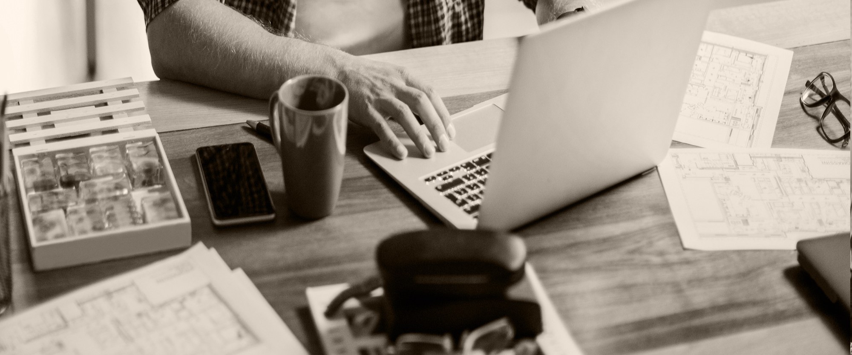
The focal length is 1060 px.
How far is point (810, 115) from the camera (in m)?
1.40
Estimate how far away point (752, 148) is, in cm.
133.3
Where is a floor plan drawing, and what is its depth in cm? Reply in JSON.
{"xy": [732, 93], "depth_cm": 142.1}
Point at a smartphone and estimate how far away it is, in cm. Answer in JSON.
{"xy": [234, 184], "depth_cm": 120.4}
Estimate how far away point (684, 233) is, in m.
1.19
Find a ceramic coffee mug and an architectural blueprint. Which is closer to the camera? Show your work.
Ceramic coffee mug: pixel (310, 142), depth ~ 111.0 cm
Architectural blueprint: pixel (756, 196), depth ~ 125.2 cm
Depths: 111.0 < 125.2
Answer: ceramic coffee mug
